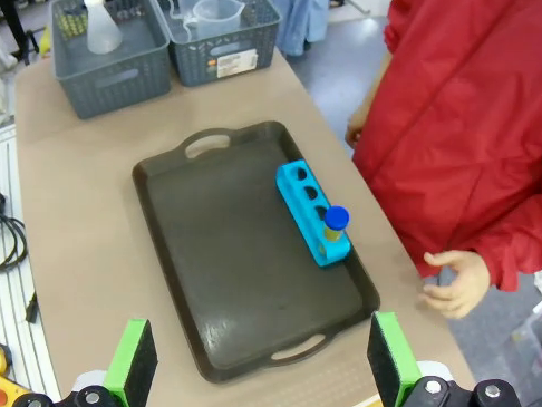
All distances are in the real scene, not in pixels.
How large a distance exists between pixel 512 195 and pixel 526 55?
0.23 metres

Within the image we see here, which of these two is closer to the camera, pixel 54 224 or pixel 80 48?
pixel 54 224

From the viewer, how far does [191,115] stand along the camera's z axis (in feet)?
2.50

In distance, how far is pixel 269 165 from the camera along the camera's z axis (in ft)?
2.34

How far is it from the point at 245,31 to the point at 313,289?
0.48 m

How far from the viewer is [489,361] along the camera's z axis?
142.0cm

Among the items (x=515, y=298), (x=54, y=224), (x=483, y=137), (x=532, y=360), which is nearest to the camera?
(x=483, y=137)

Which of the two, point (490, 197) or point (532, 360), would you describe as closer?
point (490, 197)

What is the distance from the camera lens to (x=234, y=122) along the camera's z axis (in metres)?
0.76

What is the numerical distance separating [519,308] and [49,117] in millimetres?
1869

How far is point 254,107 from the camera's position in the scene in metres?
0.78

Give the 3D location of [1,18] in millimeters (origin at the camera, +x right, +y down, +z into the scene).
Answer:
(-1919, -1348, 2239)

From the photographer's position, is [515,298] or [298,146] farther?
[515,298]

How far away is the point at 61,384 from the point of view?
50.9 cm

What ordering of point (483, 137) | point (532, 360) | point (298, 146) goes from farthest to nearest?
point (532, 360)
point (298, 146)
point (483, 137)

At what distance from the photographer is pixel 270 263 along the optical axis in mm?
624

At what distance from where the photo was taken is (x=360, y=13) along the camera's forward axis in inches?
97.99

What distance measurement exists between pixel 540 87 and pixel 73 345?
75.2 cm

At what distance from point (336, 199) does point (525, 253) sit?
12.98 inches

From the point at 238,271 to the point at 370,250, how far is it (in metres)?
0.22

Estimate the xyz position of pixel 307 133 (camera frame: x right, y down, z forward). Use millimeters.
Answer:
(69, -133, 759)

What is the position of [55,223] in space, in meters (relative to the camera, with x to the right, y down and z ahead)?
(-0.373, 0.034, 0.633)

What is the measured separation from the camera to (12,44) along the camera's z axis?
82.18 inches
